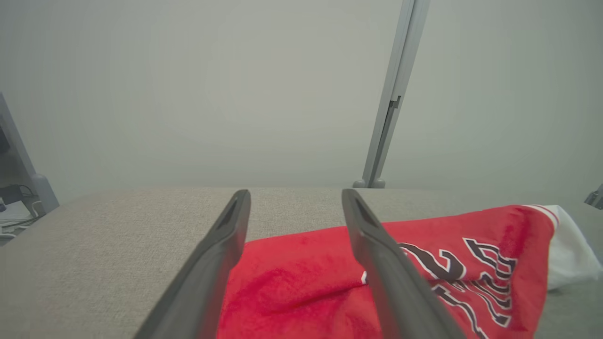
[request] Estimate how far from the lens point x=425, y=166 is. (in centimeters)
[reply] 76.8 centimeters
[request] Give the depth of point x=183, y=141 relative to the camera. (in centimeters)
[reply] 62.8 centimeters
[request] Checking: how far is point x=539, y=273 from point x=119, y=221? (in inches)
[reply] 18.6 inches
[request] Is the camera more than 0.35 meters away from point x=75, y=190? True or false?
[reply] true
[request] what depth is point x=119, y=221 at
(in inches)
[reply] 12.0 inches
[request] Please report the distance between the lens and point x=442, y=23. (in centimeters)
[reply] 56.5 centimeters
